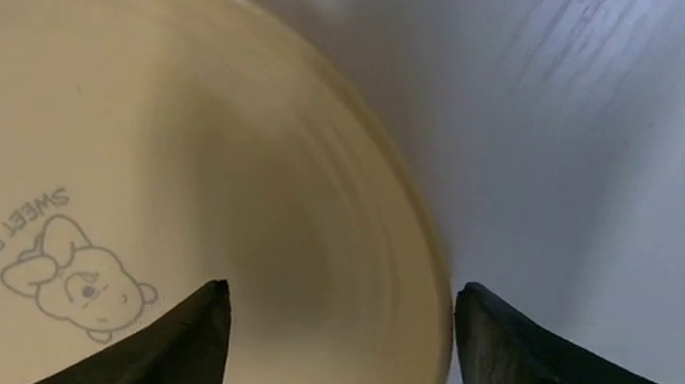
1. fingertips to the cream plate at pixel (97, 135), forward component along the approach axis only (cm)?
Close to 2.4 centimetres.
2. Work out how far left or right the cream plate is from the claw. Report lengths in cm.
Roughly 5.8 centimetres to the left.
